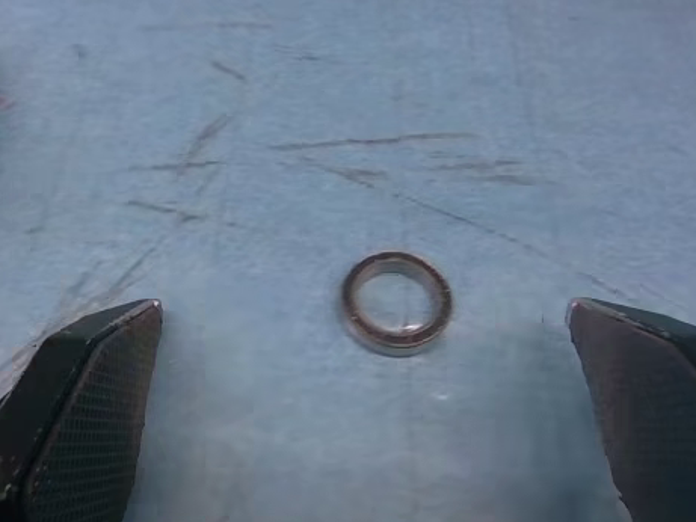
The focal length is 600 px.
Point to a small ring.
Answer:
(396,300)

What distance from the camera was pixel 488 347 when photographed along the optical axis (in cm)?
11.4

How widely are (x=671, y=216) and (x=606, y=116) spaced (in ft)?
0.103

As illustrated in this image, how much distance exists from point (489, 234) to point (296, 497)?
0.219 feet

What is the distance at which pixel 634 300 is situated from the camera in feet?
0.407

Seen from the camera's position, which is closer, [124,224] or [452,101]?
[124,224]

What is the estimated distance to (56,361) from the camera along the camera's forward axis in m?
0.071

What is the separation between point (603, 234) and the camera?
13.3 centimetres

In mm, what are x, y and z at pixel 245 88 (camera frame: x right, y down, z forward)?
(-25, -42, 144)

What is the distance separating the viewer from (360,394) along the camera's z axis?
106 mm

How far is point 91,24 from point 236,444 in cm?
11.8

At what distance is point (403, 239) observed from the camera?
125 mm

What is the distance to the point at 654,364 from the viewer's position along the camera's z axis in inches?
3.19

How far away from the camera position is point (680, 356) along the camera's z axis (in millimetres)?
76

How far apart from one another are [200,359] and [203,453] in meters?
0.017

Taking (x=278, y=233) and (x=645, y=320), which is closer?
(x=645, y=320)

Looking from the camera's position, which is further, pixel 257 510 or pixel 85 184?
pixel 85 184

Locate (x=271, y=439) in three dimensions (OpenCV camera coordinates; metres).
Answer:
(-0.013, 0.030, 0.099)
